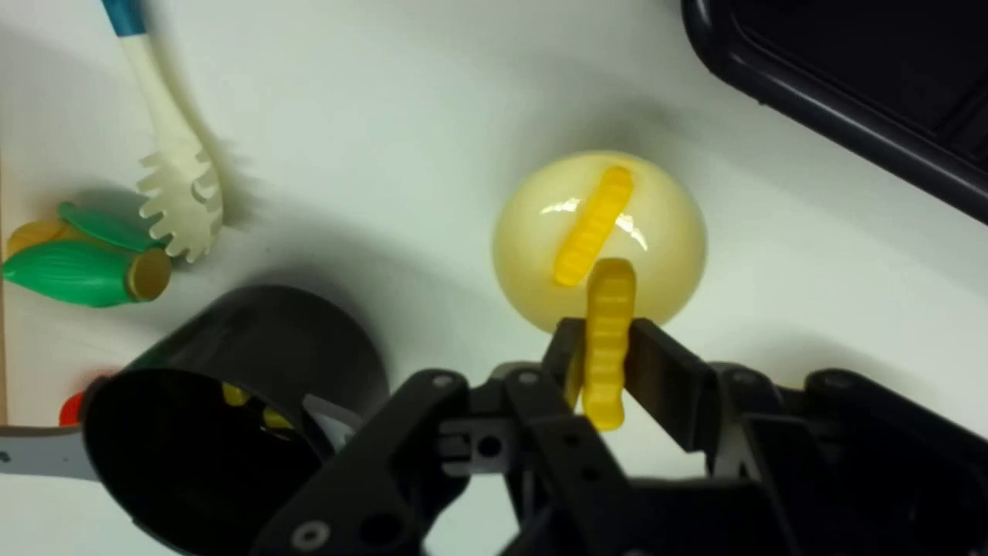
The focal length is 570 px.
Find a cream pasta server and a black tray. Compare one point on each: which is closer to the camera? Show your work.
Cream pasta server: pixel (181, 192), depth ~ 26.1 cm
Black tray: pixel (864, 107), depth ~ 18.7 cm
Depths: 18.7 < 26.1
Closer to the camera: black tray
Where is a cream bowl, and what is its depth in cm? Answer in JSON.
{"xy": [532, 239], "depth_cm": 24.3}
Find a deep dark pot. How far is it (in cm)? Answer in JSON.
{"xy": [270, 332], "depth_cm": 25.1}
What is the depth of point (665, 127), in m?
0.225
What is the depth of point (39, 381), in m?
0.358
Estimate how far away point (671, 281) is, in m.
0.230
